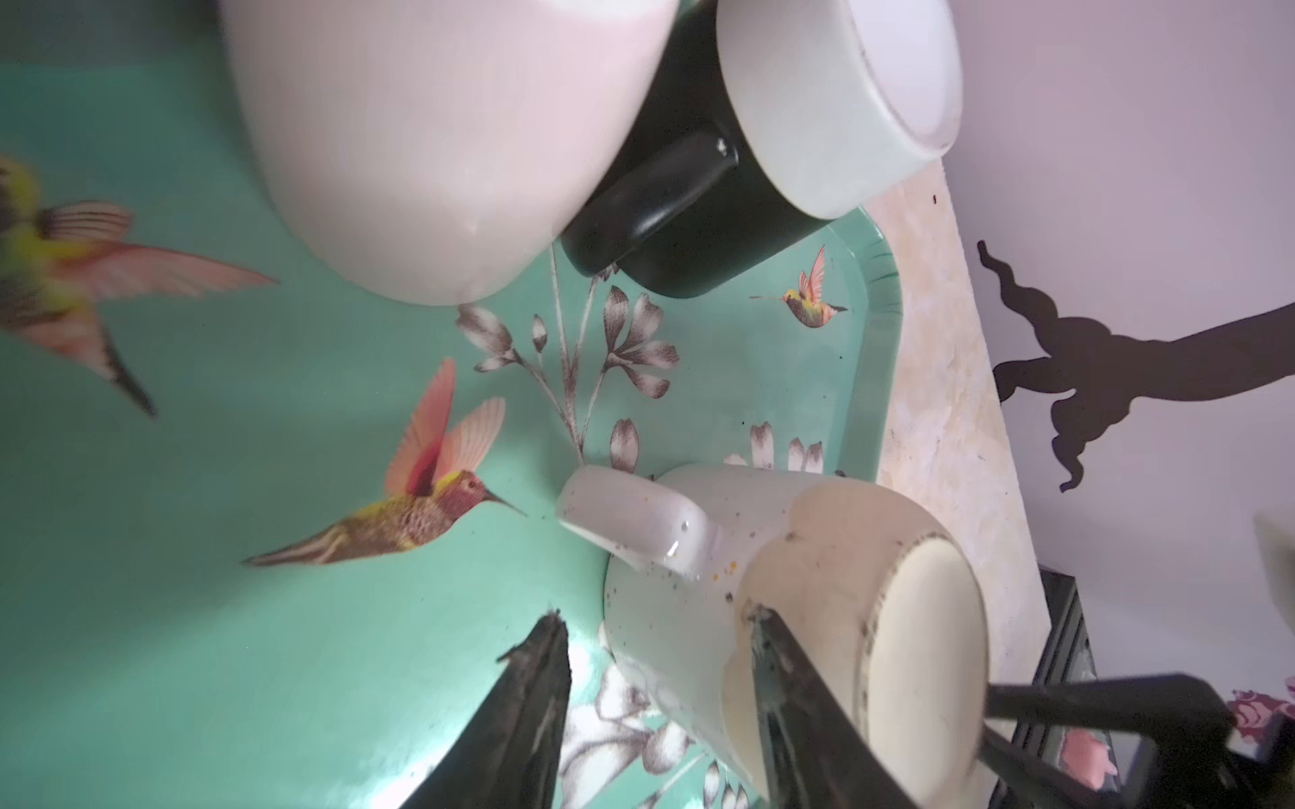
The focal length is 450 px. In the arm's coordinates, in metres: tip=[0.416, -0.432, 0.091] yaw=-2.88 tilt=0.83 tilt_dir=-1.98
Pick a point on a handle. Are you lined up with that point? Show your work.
Handle: pixel (636, 518)
Spot straight below the gripper: (531, 575)
Error right in the picture: about 0.009 m
Error up in the picture: about 0.022 m
Picture right, in the arm's axes = (cos(yaw), sin(yaw)) = (cos(-2.88), sin(-2.88)) = (-0.966, -0.259)
Picture up, in the arm's axes = (-sin(yaw), cos(yaw)) = (0.259, -0.966)
Move = error right * picture right + error up * picture up = 0.009 * (-0.966, -0.259) + 0.022 * (0.259, -0.966) = (-0.003, -0.024) m
Goal = tip + move = (0.416, -0.432) + (-0.003, -0.024) = (0.413, -0.456) m
Distance to move = sqrt((-0.003)^2 + (-0.024)^2) = 0.024 m
Lined up (within 0.02 m)? 0.024 >= 0.02, so no
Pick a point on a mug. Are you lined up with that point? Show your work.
Mug: pixel (722, 541)
Spot straight below the gripper: (531, 575)
Error right in the picture: about 0.034 m
Error up in the picture: about 0.016 m
Picture right, in the arm's axes = (cos(yaw), sin(yaw)) = (cos(-2.88), sin(-2.88)) = (-0.966, -0.259)
Picture up, in the arm's axes = (-sin(yaw), cos(yaw)) = (0.259, -0.966)
Move = error right * picture right + error up * picture up = 0.034 * (-0.966, -0.259) + 0.016 * (0.259, -0.966) = (-0.029, -0.024) m
Goal = tip + move = (0.416, -0.432) + (-0.029, -0.024) = (0.387, -0.456) m
Distance to move = sqrt((-0.029)^2 + (-0.024)^2) = 0.038 m
Lined up (within 0.02 m)? 0.038 >= 0.02, so no
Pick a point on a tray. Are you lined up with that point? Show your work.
Tray: pixel (204, 681)
Spot straight below the gripper: (531, 575)
Error right in the picture: about -0.078 m
Error up in the picture: about -0.012 m
Picture right, in the arm's axes = (cos(yaw), sin(yaw)) = (cos(-2.88), sin(-2.88)) = (-0.966, -0.259)
Picture up, in the arm's axes = (-sin(yaw), cos(yaw)) = (0.259, -0.966)
Move = error right * picture right + error up * picture up = -0.078 * (-0.966, -0.259) + (-0.012) * (0.259, -0.966) = (0.072, 0.032) m
Goal = tip + move = (0.416, -0.432) + (0.072, 0.032) = (0.488, -0.400) m
Distance to move = sqrt(0.072^2 + 0.032^2) = 0.079 m
Lined up (within 0.02 m)? 0.079 >= 0.02, so no
